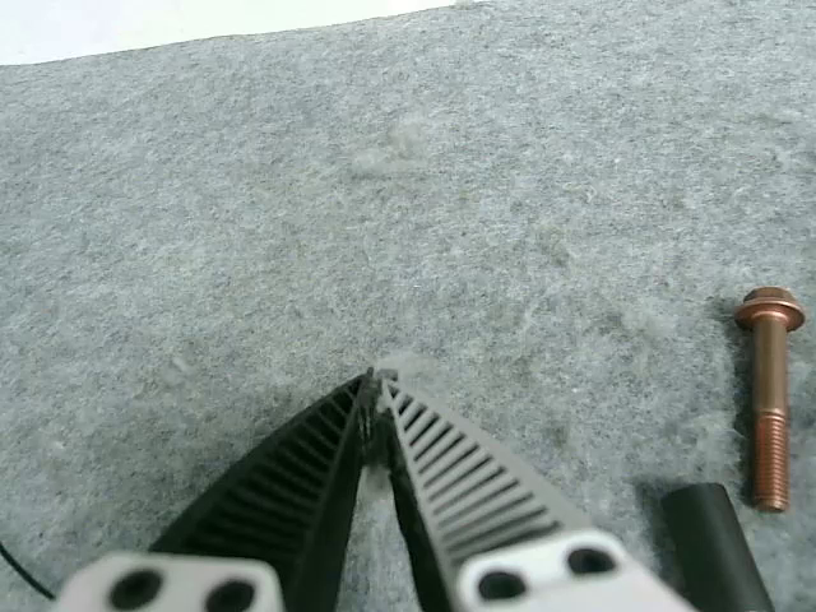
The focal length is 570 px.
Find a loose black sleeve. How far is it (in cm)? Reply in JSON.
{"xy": [717, 545], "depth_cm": 14.7}
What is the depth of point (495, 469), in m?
0.10
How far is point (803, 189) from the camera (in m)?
0.23
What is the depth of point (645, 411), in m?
0.19
